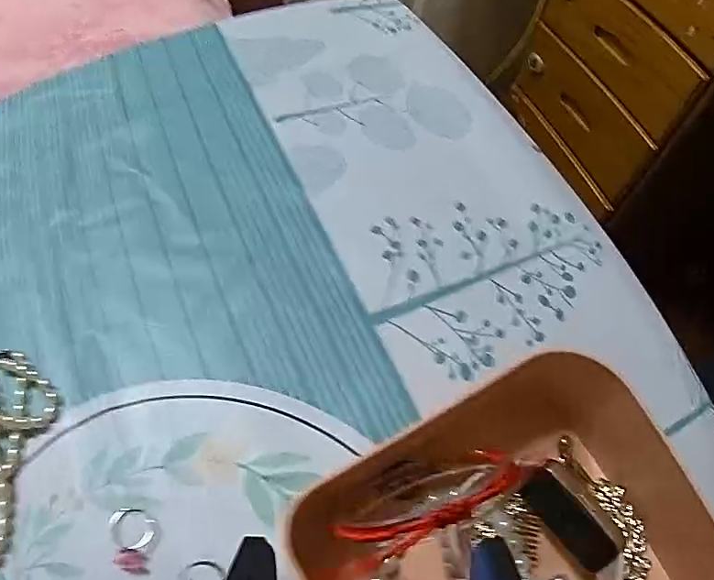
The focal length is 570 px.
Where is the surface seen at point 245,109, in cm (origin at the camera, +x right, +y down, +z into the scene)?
(-6.0, -10.1, 29.6)

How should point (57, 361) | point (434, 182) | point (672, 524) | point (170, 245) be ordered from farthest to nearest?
point (434, 182)
point (170, 245)
point (57, 361)
point (672, 524)

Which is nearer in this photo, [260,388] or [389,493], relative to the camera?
[389,493]

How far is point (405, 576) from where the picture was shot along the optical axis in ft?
0.589

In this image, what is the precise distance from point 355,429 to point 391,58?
0.236 metres

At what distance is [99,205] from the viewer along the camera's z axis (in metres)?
0.255

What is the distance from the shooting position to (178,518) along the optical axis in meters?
0.185

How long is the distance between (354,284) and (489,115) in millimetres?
146

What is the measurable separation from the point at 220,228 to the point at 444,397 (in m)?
0.125

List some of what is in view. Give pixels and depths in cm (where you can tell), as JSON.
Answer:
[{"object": "red cord bracelet", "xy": [432, 508]}, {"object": "tablecloth", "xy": [95, 206], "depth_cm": 25.5}]

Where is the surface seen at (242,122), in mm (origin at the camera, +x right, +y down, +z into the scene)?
(-60, -92, 291)

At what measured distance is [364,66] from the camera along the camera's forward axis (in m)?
0.326

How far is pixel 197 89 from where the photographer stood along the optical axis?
304 mm

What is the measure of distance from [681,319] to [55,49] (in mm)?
1219

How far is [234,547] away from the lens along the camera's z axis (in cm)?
18.1

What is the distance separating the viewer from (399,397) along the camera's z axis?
0.715 feet

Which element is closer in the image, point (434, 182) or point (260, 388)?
point (260, 388)

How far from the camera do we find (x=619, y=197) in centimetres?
86.5
